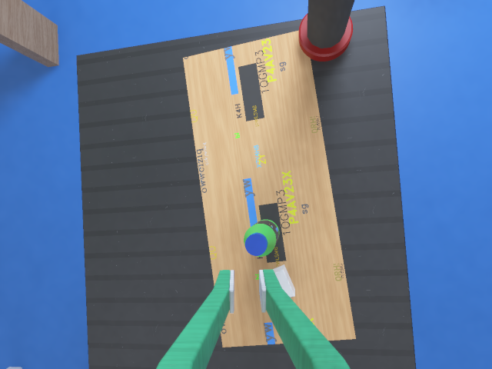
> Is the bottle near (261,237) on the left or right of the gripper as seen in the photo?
Right
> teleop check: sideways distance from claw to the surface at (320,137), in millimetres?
140 millimetres right
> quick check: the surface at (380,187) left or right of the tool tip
Right
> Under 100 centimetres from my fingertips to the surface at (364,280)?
Yep
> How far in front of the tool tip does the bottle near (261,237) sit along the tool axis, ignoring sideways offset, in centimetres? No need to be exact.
25 centimetres
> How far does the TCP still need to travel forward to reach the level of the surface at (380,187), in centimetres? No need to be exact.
35 centimetres
